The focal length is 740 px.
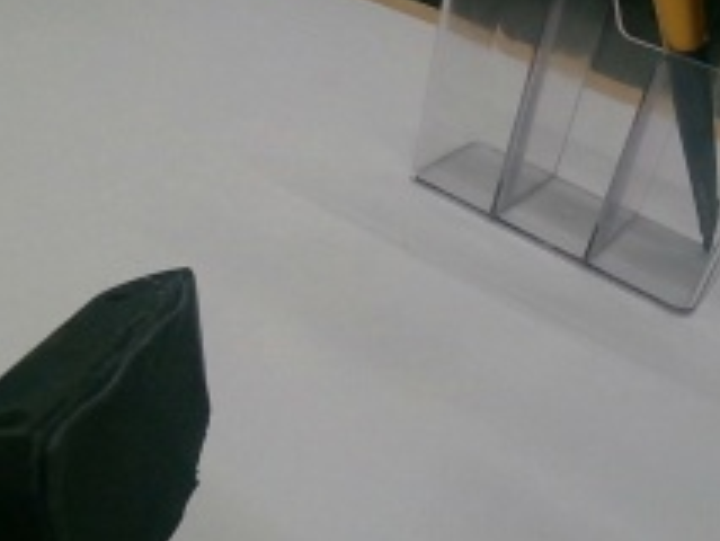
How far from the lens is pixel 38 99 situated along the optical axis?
1.050 ft

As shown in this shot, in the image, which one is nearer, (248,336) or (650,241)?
(248,336)

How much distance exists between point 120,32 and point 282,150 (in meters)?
0.139

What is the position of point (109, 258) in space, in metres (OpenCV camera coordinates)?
(-0.078, -0.004, 0.241)

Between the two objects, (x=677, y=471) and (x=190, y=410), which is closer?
(x=190, y=410)

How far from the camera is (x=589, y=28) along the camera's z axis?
0.765 feet

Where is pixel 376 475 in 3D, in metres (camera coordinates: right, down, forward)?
(0.005, 0.051, 0.186)

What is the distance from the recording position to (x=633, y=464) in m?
0.198

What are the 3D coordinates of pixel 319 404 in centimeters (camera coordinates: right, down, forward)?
(-1.0, 3.6, 20.2)

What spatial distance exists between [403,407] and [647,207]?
4.50 inches

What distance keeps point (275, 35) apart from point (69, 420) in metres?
0.394

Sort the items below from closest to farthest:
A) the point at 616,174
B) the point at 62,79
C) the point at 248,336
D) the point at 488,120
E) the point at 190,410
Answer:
the point at 190,410, the point at 248,336, the point at 616,174, the point at 488,120, the point at 62,79

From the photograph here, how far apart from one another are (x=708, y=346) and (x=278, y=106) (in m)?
0.218

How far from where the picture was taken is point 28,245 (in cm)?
24.1

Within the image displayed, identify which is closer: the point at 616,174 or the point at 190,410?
the point at 190,410

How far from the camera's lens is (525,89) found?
0.839 feet

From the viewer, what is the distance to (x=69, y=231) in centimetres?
24.9

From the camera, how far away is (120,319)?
81 millimetres

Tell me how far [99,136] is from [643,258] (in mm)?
216

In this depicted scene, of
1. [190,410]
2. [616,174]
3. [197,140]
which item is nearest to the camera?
[190,410]

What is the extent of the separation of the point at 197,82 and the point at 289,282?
157mm

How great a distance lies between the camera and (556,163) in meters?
0.264

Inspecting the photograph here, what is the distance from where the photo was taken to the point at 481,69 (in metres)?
0.266
